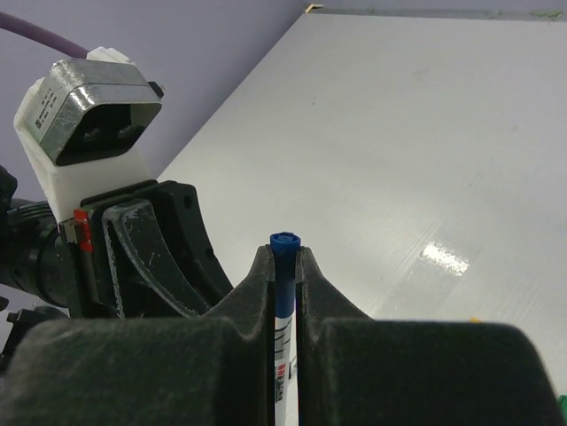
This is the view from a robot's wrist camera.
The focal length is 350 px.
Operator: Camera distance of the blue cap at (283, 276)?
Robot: 13.1 centimetres
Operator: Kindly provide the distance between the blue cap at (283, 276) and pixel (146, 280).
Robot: 7.1 centimetres
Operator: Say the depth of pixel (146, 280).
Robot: 16.1 centimetres
